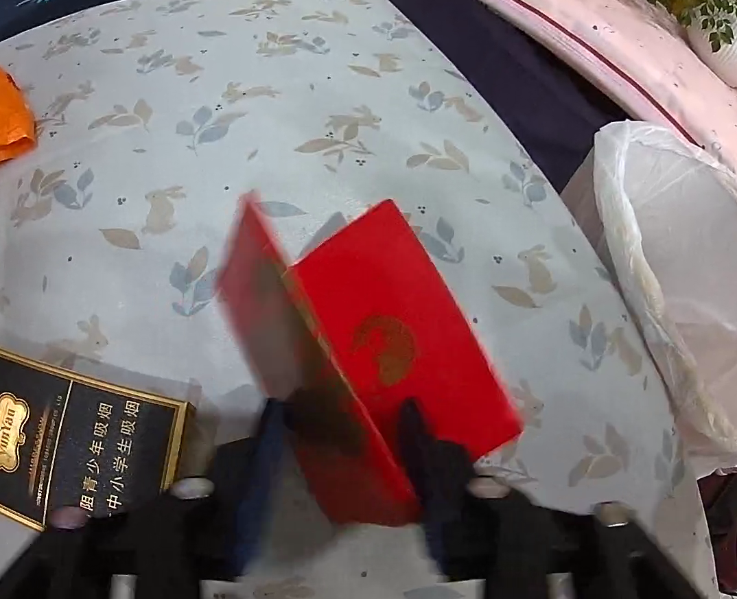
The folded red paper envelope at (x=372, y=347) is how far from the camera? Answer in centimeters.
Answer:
The folded red paper envelope at (x=372, y=347) sits about 11.3 cm away.
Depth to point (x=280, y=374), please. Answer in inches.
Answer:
4.5 in, roughly.
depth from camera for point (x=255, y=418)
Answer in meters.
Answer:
About 0.128 m.
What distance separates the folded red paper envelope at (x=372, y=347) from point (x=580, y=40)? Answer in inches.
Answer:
13.7 in or so.
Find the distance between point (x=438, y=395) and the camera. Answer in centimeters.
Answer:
Its depth is about 10.9 cm.
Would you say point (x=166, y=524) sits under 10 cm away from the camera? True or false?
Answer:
true
